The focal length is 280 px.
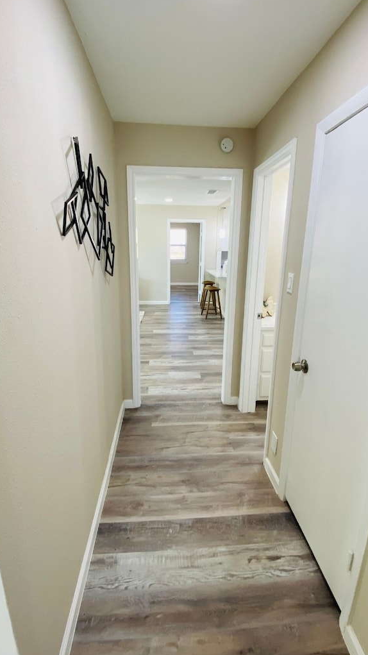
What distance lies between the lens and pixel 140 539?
5.15ft

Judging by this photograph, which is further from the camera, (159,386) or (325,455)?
(159,386)

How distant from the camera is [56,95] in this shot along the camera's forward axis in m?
0.93

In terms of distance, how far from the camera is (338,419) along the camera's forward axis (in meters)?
1.22

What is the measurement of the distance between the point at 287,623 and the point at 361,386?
1.06 metres

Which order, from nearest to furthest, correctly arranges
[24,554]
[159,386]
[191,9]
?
[24,554] < [191,9] < [159,386]

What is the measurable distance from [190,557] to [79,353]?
118cm

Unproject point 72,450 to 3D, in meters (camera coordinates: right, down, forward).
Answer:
(-0.45, 0.49, 1.18)

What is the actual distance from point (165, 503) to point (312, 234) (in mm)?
1739

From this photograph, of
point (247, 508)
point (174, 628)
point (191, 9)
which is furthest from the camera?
point (247, 508)

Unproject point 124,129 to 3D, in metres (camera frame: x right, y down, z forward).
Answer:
(-0.44, -1.48, 2.05)

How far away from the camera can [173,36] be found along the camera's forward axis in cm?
115

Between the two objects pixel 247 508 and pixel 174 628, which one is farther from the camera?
pixel 247 508

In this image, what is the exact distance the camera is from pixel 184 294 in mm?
8585

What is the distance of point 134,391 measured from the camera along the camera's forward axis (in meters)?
2.71

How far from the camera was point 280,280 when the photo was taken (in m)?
1.73

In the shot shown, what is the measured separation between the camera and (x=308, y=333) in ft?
4.67

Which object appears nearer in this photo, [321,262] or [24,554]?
[24,554]

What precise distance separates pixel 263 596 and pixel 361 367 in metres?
1.14

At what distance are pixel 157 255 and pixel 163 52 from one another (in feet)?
18.3

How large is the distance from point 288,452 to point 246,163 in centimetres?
209

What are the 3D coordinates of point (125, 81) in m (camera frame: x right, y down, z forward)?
(-0.32, -1.35, 1.49)

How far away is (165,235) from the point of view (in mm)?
6716
